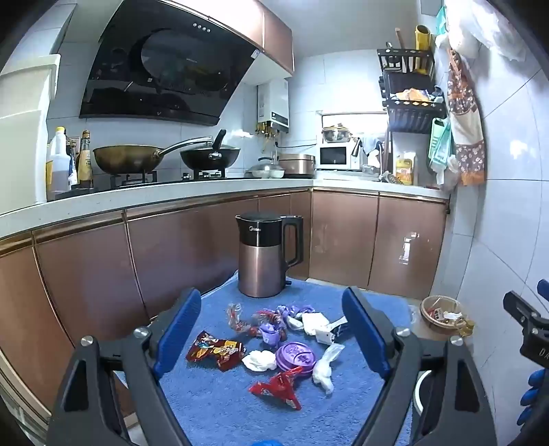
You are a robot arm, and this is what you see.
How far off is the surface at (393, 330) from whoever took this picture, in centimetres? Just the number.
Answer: 7.6
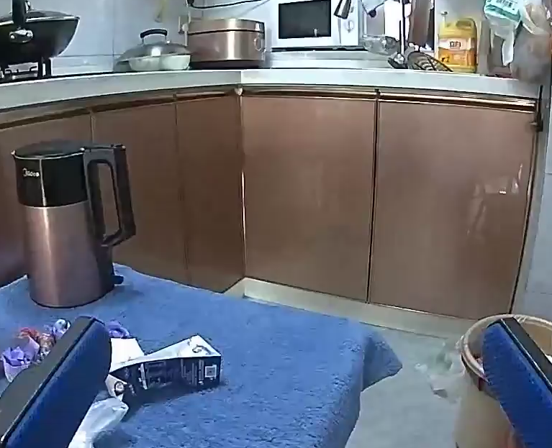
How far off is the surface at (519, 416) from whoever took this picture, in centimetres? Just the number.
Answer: 9.0
